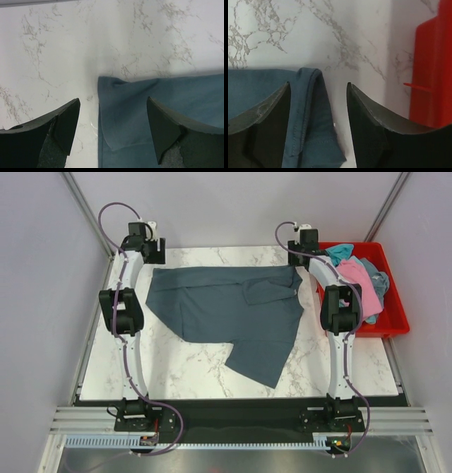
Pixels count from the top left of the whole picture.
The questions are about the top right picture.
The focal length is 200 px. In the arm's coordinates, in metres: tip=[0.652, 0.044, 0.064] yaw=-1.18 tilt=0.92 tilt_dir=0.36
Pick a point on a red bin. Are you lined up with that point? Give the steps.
Red bin: at (442, 56)
Going straight down, the gripper lands at: (316, 86)
Error right in the picture: about 0.076 m
Error up in the picture: about 0.021 m
Picture right, in the arm's axes = (cos(yaw), sin(yaw)) = (cos(-1.18), sin(-1.18)) = (0.381, -0.925)
Picture up, in the arm's axes = (-sin(yaw), cos(yaw)) = (0.925, 0.381)
Move = error right * picture right + error up * picture up = 0.076 * (0.381, -0.925) + 0.021 * (0.925, 0.381) = (0.048, -0.062) m
Goal = tip + move = (0.652, 0.044) + (0.048, -0.062) = (0.700, -0.018) m
Length of the move = sqrt(0.048^2 + (-0.062)^2) = 0.078 m
Lined up (within 0.02 m)? 0.078 >= 0.02, so no
